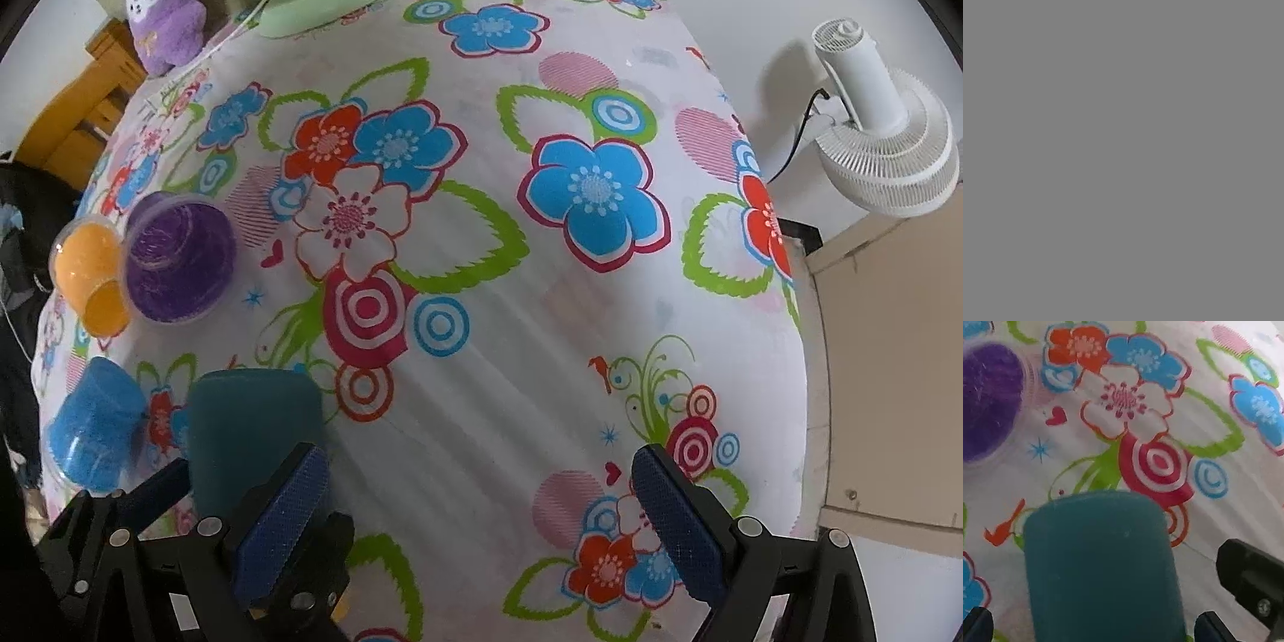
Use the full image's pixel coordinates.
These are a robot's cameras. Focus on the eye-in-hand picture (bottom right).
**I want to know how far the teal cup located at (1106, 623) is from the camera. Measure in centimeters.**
It's 8.1 cm away.

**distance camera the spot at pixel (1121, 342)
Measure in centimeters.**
About 20.9 cm.

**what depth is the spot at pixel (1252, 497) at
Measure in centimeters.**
Looks like 17.3 cm.

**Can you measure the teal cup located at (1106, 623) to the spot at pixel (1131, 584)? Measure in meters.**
Approximately 0.016 m.

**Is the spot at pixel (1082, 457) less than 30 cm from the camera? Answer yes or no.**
Yes

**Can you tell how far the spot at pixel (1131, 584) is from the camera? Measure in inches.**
Roughly 3.5 in.

